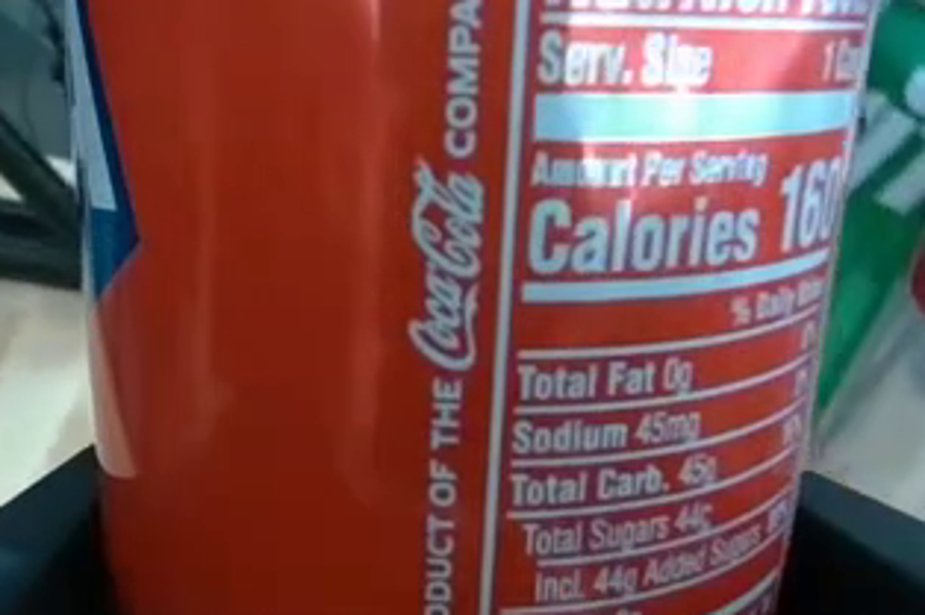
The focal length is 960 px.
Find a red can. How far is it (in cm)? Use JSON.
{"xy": [472, 36], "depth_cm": 5.6}
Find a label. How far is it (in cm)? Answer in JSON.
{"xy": [681, 42], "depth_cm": 5.8}
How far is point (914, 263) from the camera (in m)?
0.216
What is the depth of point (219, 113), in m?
0.060
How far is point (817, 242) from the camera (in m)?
0.070
